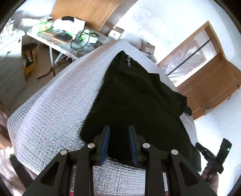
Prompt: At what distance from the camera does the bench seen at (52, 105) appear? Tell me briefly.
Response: About 109 mm from the camera.

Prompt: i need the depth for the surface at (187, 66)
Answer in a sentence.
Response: I'd estimate 1558 mm.

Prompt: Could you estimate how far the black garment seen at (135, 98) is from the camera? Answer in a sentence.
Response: The camera is 202 mm from the black garment seen at (135, 98).

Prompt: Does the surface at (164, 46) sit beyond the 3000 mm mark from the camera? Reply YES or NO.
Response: NO

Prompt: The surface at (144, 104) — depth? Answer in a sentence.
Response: It's about 211 mm away.

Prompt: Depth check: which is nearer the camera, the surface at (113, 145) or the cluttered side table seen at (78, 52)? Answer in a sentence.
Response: The surface at (113, 145) sits closer.

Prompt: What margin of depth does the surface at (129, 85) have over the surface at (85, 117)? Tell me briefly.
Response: Roughly 82 mm farther from the camera.

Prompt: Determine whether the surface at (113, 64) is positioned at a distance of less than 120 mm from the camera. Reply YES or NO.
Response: NO

